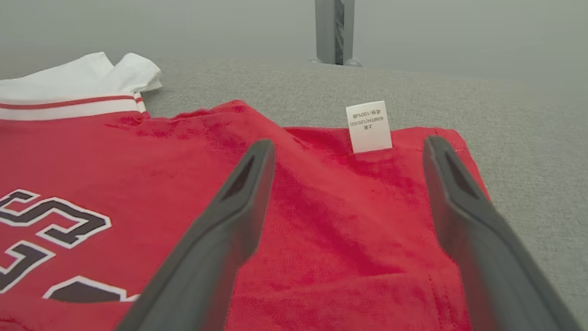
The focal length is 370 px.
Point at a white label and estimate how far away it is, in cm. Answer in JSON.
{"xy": [368, 125], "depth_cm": 22.9}
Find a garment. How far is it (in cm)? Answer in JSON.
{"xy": [39, 190], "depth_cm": 20.4}
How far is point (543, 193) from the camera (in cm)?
23.0
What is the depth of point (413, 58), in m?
0.664
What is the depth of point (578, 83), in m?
0.624
